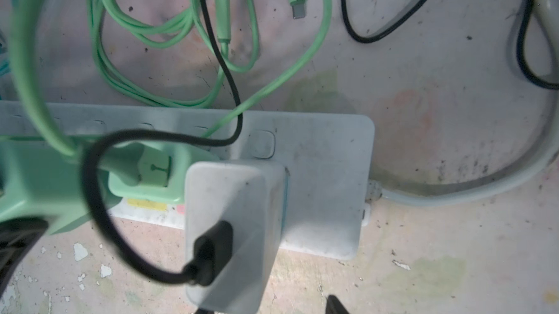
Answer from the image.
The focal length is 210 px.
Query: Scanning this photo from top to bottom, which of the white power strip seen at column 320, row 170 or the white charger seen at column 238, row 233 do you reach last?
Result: The white charger.
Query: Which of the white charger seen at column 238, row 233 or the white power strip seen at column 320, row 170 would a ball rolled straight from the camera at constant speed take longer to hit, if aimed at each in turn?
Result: The white power strip.
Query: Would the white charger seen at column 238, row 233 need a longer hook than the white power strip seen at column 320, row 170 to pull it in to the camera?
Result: No.
